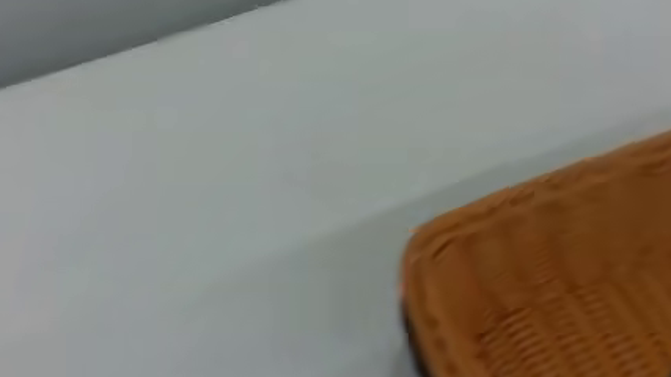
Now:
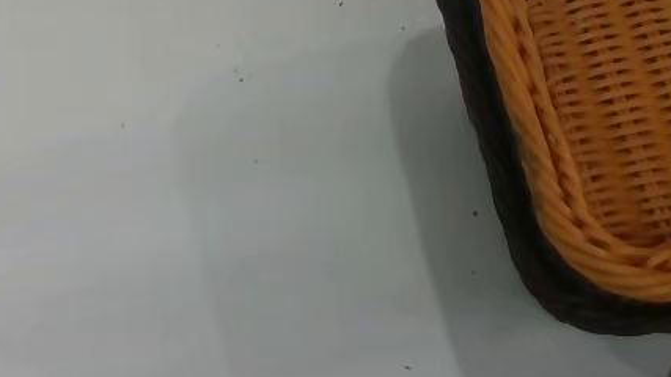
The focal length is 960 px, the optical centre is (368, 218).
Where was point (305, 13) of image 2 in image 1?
[315, 346]
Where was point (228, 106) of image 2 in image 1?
out of view
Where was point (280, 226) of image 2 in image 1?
out of view
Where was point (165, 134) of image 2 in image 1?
out of view
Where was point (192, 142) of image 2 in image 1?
out of view
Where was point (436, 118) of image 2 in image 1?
out of view
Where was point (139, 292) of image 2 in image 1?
out of view
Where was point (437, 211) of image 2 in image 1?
out of view
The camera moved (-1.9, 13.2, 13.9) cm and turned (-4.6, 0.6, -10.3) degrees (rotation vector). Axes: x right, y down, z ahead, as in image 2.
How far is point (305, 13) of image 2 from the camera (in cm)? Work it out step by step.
In image 1: (315, 346)
Lens distortion: small
With the camera's turn undone = (315, 346) rotated by (4.6, -0.6, 10.3) degrees = (290, 256)
Shift in y = 256 - 13 = 243 px
Pixels from centre = 256 - 218 = 38 px
Depth = (focal length · move down - pixels from centre · move ahead) / shift = (960 · 13.2 - 38 · 13.9) / 243 = (12672 - 528.2) / 243 = 12143.8 / 243 = 50.0 cm
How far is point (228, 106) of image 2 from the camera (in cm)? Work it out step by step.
In image 1: out of view, so can't triangulate
Depth ≈ 46.8 cm
